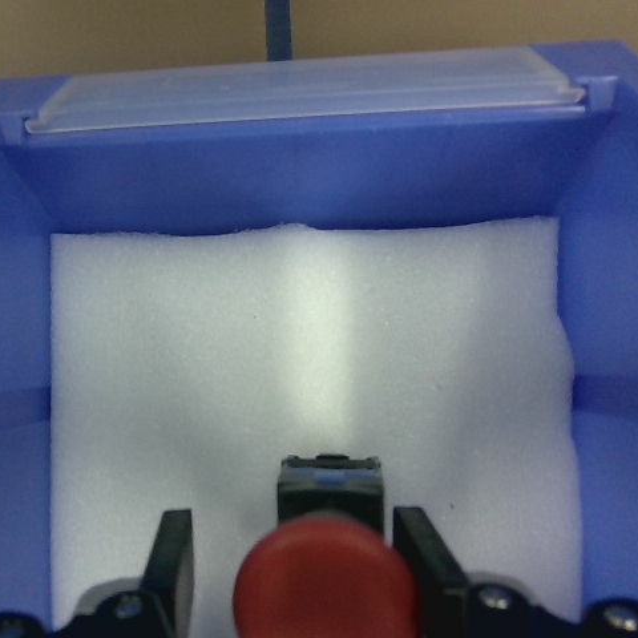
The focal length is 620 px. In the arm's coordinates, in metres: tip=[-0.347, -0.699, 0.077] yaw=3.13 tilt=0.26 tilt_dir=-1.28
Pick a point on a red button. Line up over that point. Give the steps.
Red button: at (320, 577)
Going straight down, the gripper lands at: (291, 541)
Offset right in the picture ≈ 0.007 m
Offset up in the picture ≈ -0.003 m
Picture right, in the arm's axes = (cos(yaw), sin(yaw)) = (cos(3.13), sin(3.13)) = (-1.000, 0.012)
Picture up, in the arm's axes = (-sin(yaw), cos(yaw)) = (-0.012, -1.000)
Move = offset right × picture right + offset up × picture up = 0.007 × (-1.000, 0.012) + (-0.003) × (-0.012, -1.000) = (-0.007, 0.003) m
New position = tip + move = (-0.347, -0.699) + (-0.007, 0.003) = (-0.354, -0.696) m
Distance to move = √((-0.007)² + 0.003²) = 0.008 m
Lined up to begin with (within 0.02 m)? 0.008 < 0.02, so yes
